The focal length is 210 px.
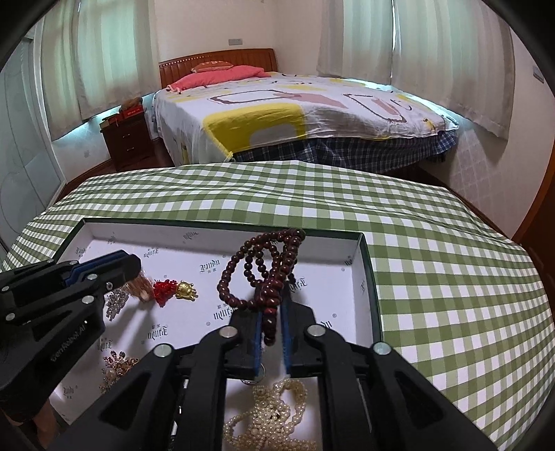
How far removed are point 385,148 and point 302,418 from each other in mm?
742

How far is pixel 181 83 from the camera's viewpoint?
4.634 ft

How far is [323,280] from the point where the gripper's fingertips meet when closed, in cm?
5.7

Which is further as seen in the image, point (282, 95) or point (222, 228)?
point (282, 95)

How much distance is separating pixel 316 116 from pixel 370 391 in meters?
0.492

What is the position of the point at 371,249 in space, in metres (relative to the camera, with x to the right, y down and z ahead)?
(0.096, 0.010, 0.186)

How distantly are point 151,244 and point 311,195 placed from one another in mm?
209

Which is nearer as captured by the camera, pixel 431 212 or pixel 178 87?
pixel 431 212

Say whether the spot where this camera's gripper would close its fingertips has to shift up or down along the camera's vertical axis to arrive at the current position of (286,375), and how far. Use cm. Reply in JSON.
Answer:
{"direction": "down", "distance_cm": 5.2}

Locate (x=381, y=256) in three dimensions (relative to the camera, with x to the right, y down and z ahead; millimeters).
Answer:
(104, 18, 181)

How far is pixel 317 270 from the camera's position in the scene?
174 mm

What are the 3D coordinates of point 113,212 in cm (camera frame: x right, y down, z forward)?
(-23.9, -4.0, 25.9)

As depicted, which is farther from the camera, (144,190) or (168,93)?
(168,93)

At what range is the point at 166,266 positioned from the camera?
18.3cm

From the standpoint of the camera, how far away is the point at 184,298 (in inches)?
6.28

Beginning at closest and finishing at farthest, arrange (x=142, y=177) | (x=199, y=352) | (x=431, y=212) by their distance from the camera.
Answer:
(x=199, y=352) → (x=431, y=212) → (x=142, y=177)

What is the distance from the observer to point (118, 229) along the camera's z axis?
19.7cm

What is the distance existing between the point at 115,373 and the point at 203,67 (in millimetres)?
2226

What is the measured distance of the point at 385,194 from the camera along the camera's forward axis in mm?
289

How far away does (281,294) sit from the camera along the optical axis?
105 millimetres

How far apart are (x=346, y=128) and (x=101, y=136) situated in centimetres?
238.8

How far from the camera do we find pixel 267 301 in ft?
0.311

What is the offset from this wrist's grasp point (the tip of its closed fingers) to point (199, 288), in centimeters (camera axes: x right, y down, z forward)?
(-5.9, 0.5, 3.8)

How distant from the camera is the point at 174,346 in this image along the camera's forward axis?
0.431ft

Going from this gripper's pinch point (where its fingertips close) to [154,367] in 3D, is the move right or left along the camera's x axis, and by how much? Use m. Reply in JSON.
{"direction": "left", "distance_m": 0.040}

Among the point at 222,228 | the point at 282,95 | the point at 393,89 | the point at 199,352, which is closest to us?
the point at 199,352

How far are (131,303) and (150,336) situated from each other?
4.0 centimetres
